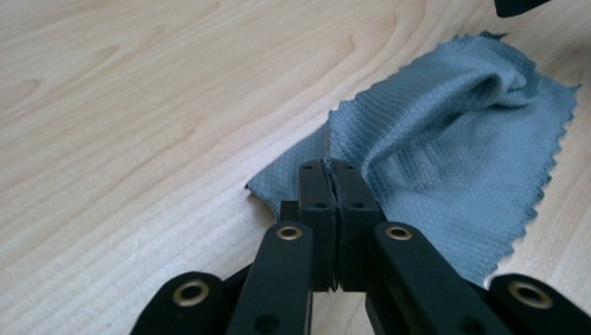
Q: Quick one: depth of the spot at <225, 103>? Answer in cm. Roughly is fine. Answer in a sentence.
A: That's 18 centimetres.
Q: Depth estimate for the spot at <89, 285>, please. Answer in cm. Roughly is fine. Tell me briefly.
A: 12 centimetres, roughly.
Q: Find which of the spot at <142, 282> and the spot at <548, 62> lies farther from the camera. Answer in a sentence.
A: The farther one is the spot at <548, 62>.
